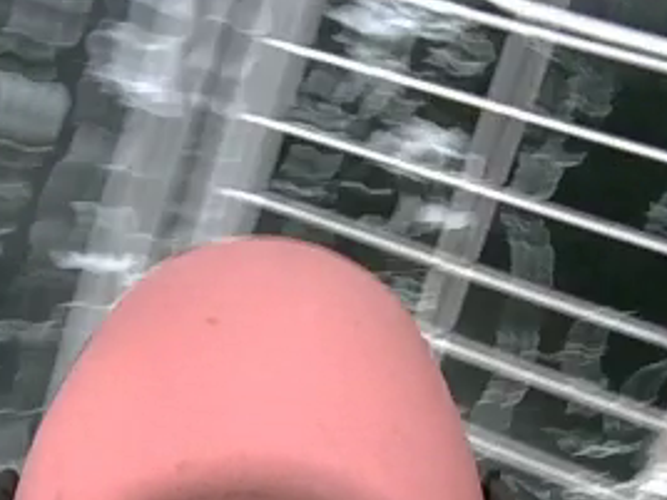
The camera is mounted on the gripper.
**Question:** What's the depth to pixel (65,299)? Reply in plain English.
**Answer:** Along the camera's viewing axis, pixel (65,299) is 437 millimeters out.

**Question:** Please identify which of pixel (528,406) and pixel (220,33) is nearest the camera. Reply in plain English.
**Answer:** Between pixel (528,406) and pixel (220,33), the one that comes first in depth is pixel (528,406).

**Question:** Estimate how far from the lens pixel (444,165) is. Reply in plain English.
**Answer:** Looking through the camera, pixel (444,165) is about 366 millimeters away.

**Question:** How far back from the lens is pixel (613,329)? Reply in plain English.
**Answer:** Looking through the camera, pixel (613,329) is about 339 millimeters away.

**Question:** Say how far pixel (65,299) is from pixel (613,329). Reply in plain English.
**Answer:** The estimated distance from pixel (613,329) to pixel (65,299) is 238 millimeters.

